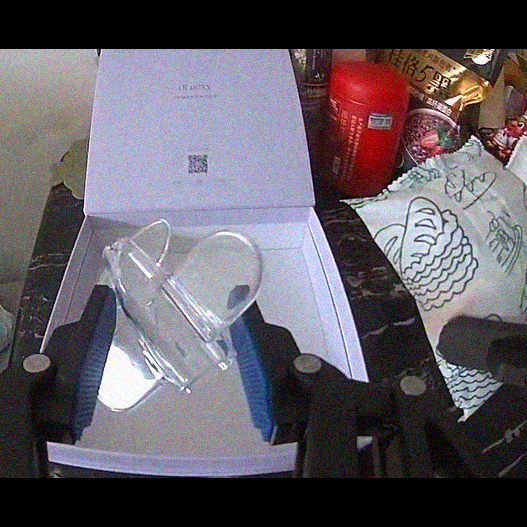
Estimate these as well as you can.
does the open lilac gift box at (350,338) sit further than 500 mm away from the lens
nope
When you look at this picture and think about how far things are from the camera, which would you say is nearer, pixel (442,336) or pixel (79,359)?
pixel (79,359)
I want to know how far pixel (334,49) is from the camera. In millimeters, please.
about 399 mm
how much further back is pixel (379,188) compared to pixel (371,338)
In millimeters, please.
about 133 mm
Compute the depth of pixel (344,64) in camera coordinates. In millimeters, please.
about 383 mm
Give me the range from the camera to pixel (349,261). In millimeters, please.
about 385 mm
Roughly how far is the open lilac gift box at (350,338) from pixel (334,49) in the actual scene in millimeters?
about 349 mm
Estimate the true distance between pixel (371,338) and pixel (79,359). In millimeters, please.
about 288 mm
